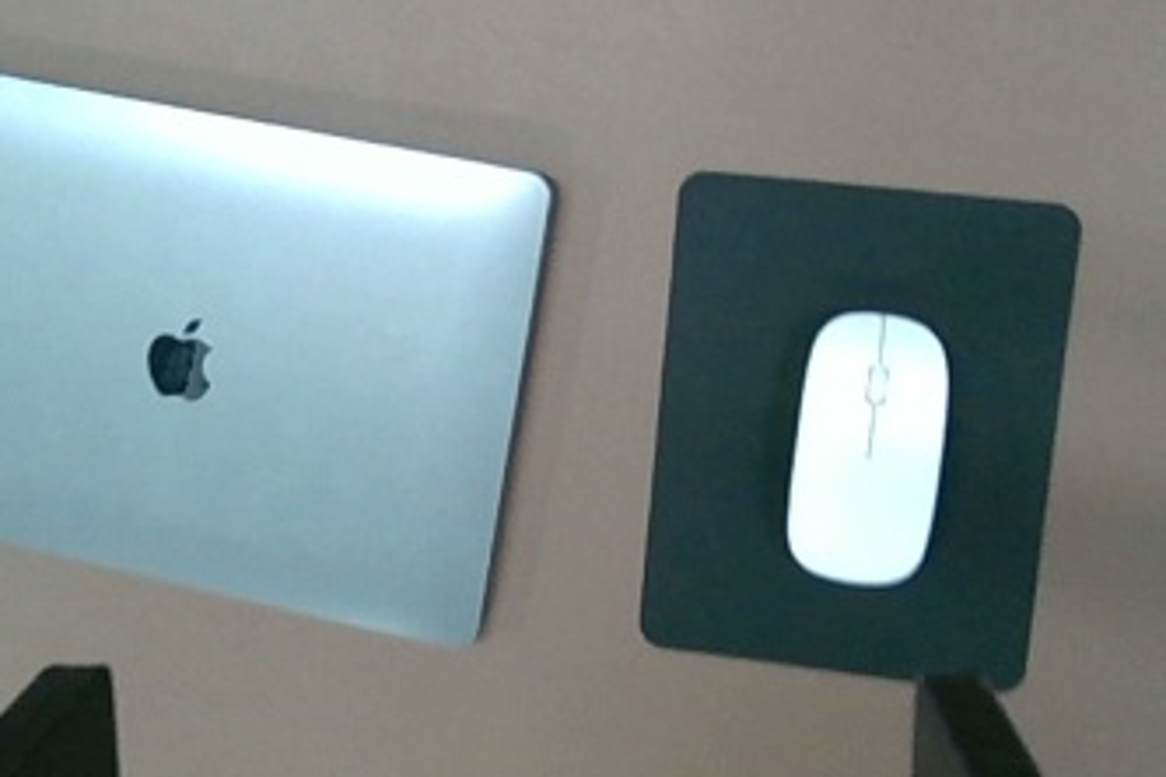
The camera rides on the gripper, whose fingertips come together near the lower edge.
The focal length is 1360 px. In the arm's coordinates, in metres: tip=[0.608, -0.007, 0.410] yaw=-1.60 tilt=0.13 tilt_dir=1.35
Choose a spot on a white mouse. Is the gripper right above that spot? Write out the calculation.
White mouse: at (873, 404)
Going straight down, the gripper lands at: (703, 314)
Offset right in the picture ≈ 0.070 m
Offset up in the picture ≈ -0.036 m
Picture right, in the arm's axes = (cos(yaw), sin(yaw)) = (cos(-1.60), sin(-1.60)) = (-0.029, -1.000)
Picture up, in the arm's axes = (-sin(yaw), cos(yaw)) = (1.000, -0.029)
Move = offset right × picture right + offset up × picture up = 0.070 × (-0.029, -1.000) + (-0.036) × (1.000, -0.029) = (-0.038, -0.069) m
Goal = tip + move = (0.608, -0.007) + (-0.038, -0.069) = (0.570, -0.076) m
Length of the move = √((-0.038)² + (-0.069)²) = 0.079 m
Lined up (within 0.02 m)? 0.079 ≥ 0.02, so no
